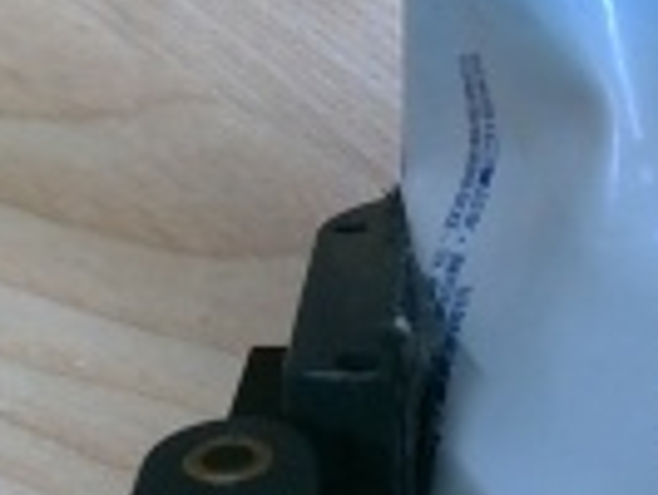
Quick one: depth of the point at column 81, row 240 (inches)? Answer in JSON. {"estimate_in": 6.3}
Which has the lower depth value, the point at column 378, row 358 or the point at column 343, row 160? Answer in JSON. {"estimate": "point at column 378, row 358"}
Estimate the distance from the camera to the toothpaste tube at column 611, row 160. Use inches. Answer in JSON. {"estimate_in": 2.8}
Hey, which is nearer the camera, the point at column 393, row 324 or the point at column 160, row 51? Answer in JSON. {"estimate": "point at column 393, row 324"}
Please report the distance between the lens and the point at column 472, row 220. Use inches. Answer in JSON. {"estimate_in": 3.1}
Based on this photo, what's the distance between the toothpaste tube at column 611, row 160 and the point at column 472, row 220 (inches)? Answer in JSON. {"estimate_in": 0.5}
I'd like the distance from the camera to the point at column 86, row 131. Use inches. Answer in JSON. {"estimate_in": 6.5}
